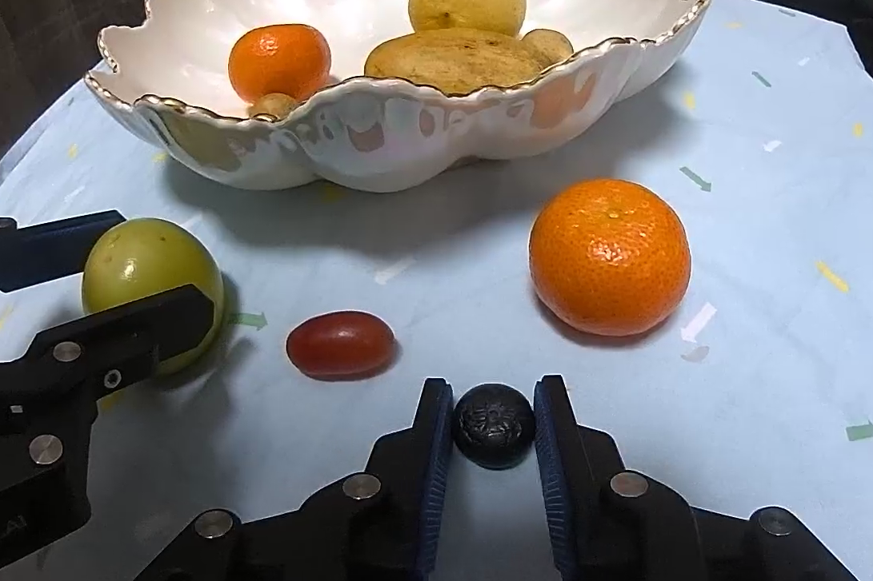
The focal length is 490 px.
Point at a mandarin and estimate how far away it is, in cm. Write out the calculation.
Pixel: (610, 265)
Edge pixels: (530, 257), (690, 257)
Size in pixels = 690 - 530 = 160 px
True size ~ 4.3 cm
Depth = focal length * true size / size in pixels = 490 * 4.3 / 160 = 13.2 cm
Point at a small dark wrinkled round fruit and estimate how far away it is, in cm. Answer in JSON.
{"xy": [494, 428], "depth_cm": 11.2}
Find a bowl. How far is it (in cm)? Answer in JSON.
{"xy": [628, 5], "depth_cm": 21.5}
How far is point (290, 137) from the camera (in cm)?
11.5
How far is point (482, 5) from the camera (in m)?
0.187
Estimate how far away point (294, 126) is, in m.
0.110
